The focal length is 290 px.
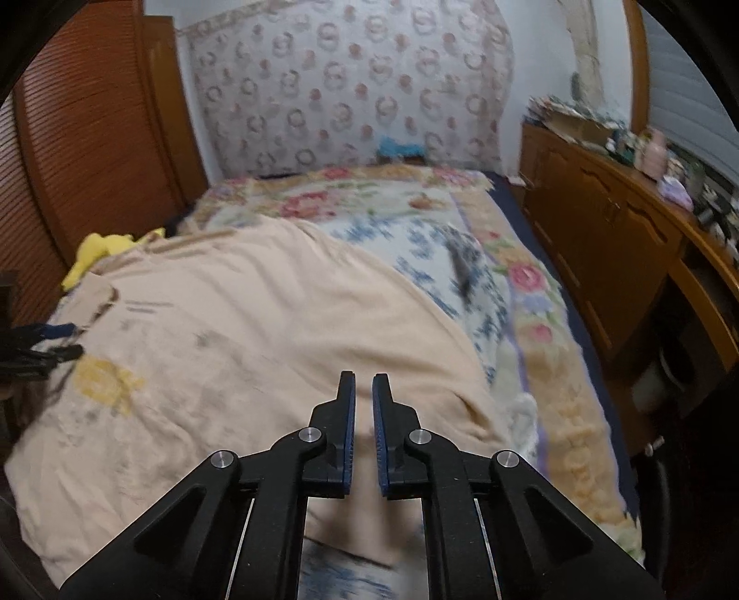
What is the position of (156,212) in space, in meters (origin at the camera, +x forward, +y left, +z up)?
(1.023, 0.947, 0.436)

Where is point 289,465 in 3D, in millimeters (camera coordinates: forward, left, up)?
(63, 18, -41)

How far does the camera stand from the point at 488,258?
0.69m

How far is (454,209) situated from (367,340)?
878mm

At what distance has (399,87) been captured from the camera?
56.66 inches

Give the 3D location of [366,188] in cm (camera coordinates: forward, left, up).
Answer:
(112.4, -2.3, 49.4)

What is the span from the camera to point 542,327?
509 mm

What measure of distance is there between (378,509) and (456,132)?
6.628 feet

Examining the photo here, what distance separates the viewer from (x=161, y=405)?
0.16 metres

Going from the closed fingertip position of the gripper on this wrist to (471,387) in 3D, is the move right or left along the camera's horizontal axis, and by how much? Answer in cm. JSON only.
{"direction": "right", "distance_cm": 6.8}

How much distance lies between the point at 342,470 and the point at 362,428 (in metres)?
0.09

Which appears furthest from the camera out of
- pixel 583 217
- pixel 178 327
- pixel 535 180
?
pixel 535 180

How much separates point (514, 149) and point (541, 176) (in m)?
0.39

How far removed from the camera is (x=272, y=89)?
4.907ft

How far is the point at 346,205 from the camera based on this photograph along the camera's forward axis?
101.7 cm

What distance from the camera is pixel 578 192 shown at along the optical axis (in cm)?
98.4

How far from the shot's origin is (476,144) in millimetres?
1591

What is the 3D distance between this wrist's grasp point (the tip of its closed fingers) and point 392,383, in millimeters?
49

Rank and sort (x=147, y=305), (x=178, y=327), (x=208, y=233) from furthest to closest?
1. (x=208, y=233)
2. (x=147, y=305)
3. (x=178, y=327)

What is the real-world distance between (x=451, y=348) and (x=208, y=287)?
9.50 inches

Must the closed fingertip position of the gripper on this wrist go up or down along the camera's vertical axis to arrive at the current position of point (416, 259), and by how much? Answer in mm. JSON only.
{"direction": "up", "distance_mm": 81}

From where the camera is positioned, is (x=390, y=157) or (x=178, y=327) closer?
(x=178, y=327)

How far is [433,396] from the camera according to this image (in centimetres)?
16.4

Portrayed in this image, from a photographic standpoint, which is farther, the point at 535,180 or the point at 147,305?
the point at 535,180

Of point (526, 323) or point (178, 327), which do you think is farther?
point (526, 323)

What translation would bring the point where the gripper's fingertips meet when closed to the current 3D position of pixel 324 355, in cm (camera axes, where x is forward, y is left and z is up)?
(5.7, 2.5, 0.4)

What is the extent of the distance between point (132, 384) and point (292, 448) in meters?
0.21
